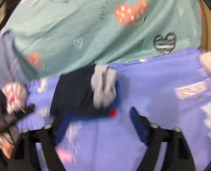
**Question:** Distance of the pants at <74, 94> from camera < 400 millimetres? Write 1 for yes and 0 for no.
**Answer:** 1

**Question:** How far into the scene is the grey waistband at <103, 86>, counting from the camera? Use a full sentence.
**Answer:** The distance from the camera to the grey waistband at <103, 86> comes out to 214 millimetres.

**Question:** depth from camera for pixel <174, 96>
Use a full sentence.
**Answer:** In this image, the depth of pixel <174, 96> is roughly 220 millimetres.

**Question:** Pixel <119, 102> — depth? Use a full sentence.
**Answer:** Pixel <119, 102> sits 271 millimetres from the camera.

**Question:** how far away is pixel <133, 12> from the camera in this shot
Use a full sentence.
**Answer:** Relative to the camera, pixel <133, 12> sits at a depth of 253 millimetres.

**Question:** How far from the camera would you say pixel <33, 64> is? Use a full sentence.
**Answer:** The camera is separated from pixel <33, 64> by 461 millimetres.

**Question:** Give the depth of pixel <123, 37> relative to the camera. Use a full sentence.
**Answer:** In camera coordinates, pixel <123, 37> has a depth of 341 millimetres.

